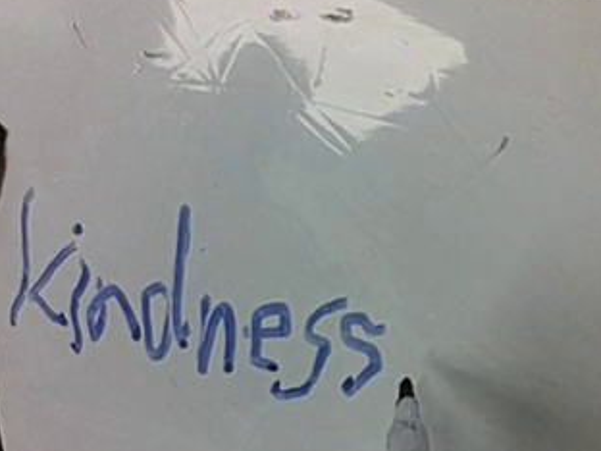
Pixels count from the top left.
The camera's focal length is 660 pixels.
(1) Give me the depth of the point at (x=453, y=91). Answer in a sentence.
Solution: In camera coordinates, the point at (x=453, y=91) has a depth of 13 cm.
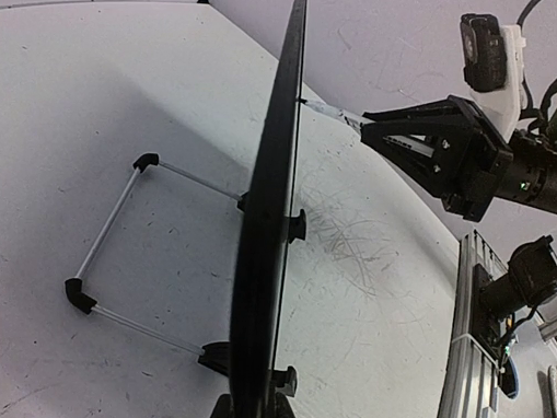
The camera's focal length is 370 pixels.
(2) Give me the depth of the point at (x=12, y=163). Answer in a sentence.
Solution: In camera coordinates, the point at (x=12, y=163) has a depth of 24 cm.
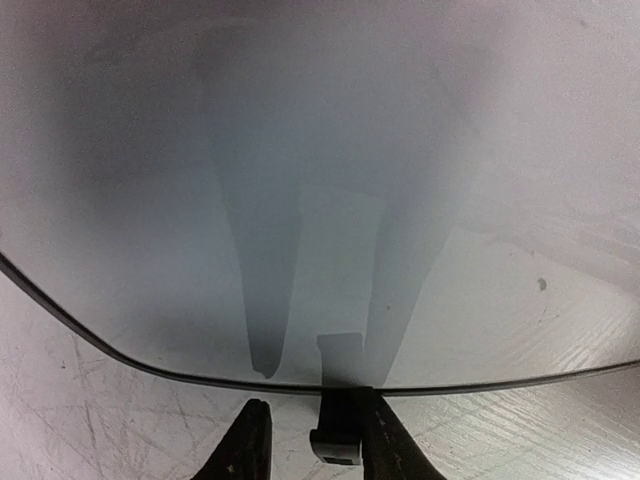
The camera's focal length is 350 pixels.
(3) Give me the depth of the point at (x=292, y=410). Answer in a sentence.
Solution: In camera coordinates, the point at (x=292, y=410) has a depth of 12 cm.
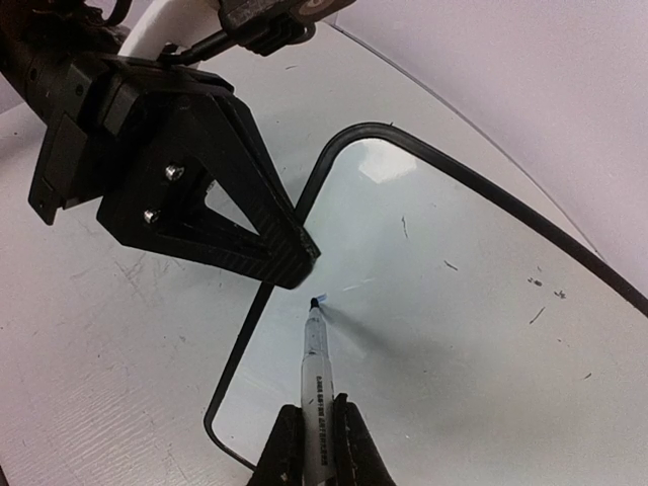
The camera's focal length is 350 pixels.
(4) Give me the depth of the point at (x=508, y=237). Answer in a sentence.
Solution: In camera coordinates, the point at (x=508, y=237) has a depth of 11 cm.
